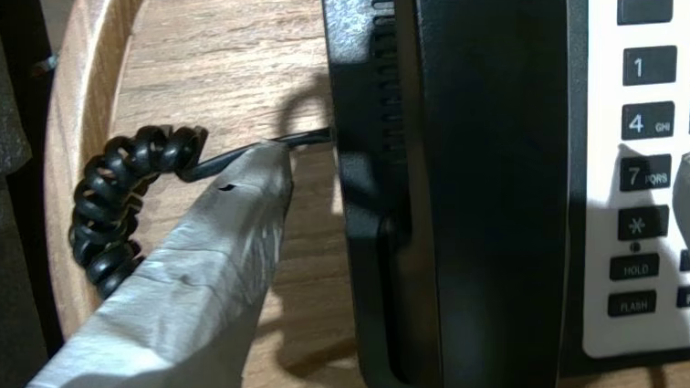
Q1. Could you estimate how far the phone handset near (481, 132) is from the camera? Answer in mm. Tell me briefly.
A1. Roughly 121 millimeters from the viewpoint.

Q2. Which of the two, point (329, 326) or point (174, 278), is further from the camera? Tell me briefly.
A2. Point (329, 326), I'd say.

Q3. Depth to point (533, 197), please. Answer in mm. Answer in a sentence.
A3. It's about 125 millimeters away.

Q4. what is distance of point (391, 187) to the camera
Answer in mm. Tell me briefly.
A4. Somewhere near 162 millimeters.

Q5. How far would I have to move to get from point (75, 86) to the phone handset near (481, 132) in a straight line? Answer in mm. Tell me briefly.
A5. ~138 millimeters

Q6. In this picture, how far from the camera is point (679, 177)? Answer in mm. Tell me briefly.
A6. 138 millimeters from the camera.

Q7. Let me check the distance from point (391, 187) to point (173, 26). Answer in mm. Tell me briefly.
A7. Just about 94 millimeters.

